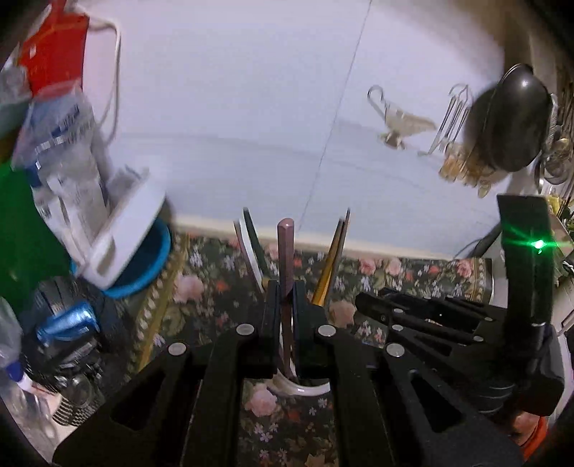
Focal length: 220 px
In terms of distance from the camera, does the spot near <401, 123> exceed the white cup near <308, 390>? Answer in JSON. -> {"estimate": true}
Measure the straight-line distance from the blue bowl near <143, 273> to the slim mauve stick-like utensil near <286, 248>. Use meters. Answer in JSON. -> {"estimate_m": 0.26}
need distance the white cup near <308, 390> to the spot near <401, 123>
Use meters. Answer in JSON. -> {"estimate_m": 0.36}
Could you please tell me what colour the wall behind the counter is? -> White
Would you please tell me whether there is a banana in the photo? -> No, there isn't.
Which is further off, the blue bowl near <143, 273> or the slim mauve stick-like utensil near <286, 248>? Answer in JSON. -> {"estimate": "blue bowl"}
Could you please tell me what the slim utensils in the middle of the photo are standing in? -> The slim utensils are standing in a white cup-like holder.
